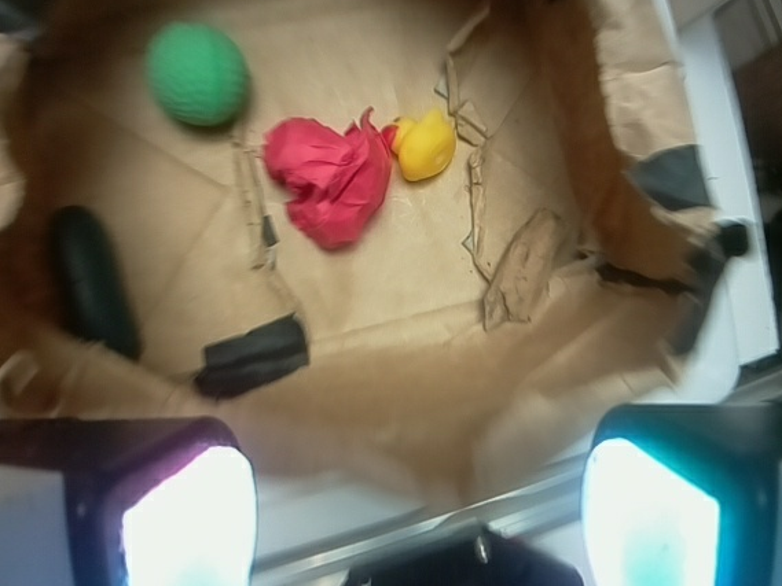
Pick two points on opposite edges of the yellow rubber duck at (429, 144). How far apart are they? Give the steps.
Physical span: about 3.2 cm
Endpoints: (396, 156), (456, 135)
Span in pixels = sqrt((456 - 396)^2 + (156 - 135)^2) = 64 px
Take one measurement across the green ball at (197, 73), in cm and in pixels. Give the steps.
Physical span: about 4.3 cm
Endpoints: (197, 24), (197, 126)
Span in pixels = 126 - 24 = 102 px
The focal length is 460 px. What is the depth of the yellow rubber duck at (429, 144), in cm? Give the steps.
Distance from the camera = focal length * physical span / span in pixels = 460 * 3.2 / 64 = 23.0 cm
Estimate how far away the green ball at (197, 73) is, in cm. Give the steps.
Distance from the camera = focal length * physical span / span in pixels = 460 * 4.3 / 102 = 19.4 cm
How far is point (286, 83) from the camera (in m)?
0.215
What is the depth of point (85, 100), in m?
0.196
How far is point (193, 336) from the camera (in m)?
0.208
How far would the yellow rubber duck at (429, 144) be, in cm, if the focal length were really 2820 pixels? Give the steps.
Distance from the camera = focal length * physical span / span in pixels = 2820 * 3.2 / 64 = 141.0 cm
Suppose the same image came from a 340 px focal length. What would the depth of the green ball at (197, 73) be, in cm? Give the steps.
Distance from the camera = focal length * physical span / span in pixels = 340 * 4.3 / 102 = 14.3 cm
